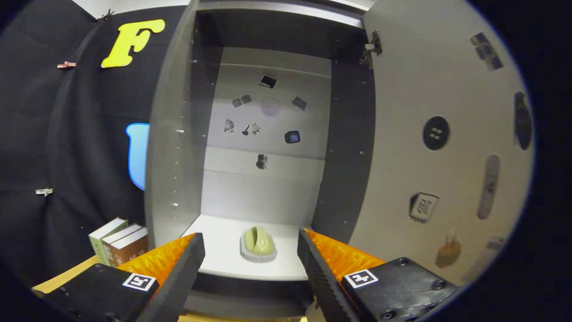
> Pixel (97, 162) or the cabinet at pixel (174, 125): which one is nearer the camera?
The cabinet at pixel (174, 125) is the nearer one.
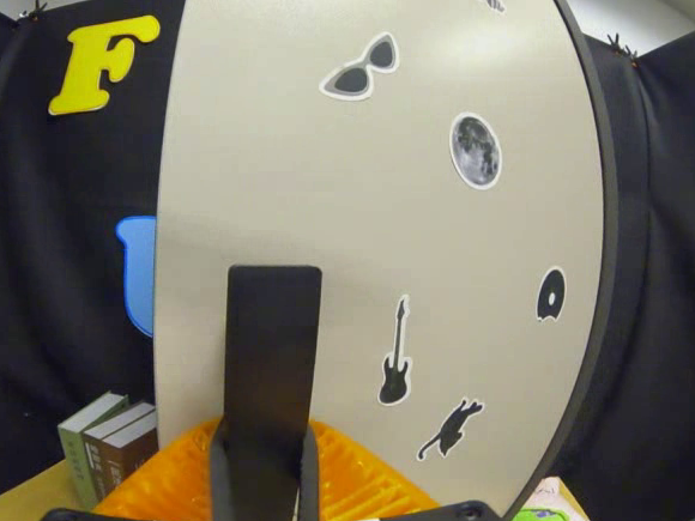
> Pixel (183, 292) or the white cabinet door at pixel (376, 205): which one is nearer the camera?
Pixel (183, 292) is the nearer one.
